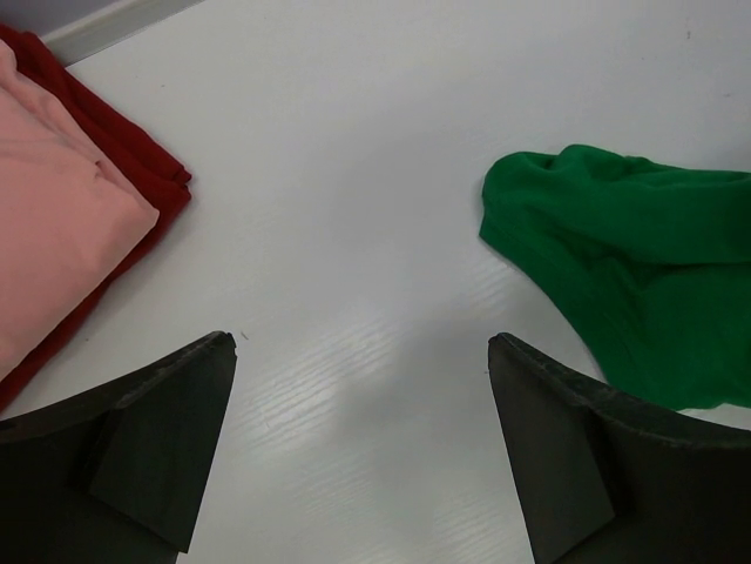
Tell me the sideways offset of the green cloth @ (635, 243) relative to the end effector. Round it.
6 inches right
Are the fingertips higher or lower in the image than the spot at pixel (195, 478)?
higher
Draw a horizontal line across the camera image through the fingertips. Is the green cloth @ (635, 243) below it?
no
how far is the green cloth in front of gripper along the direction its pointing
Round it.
4 inches
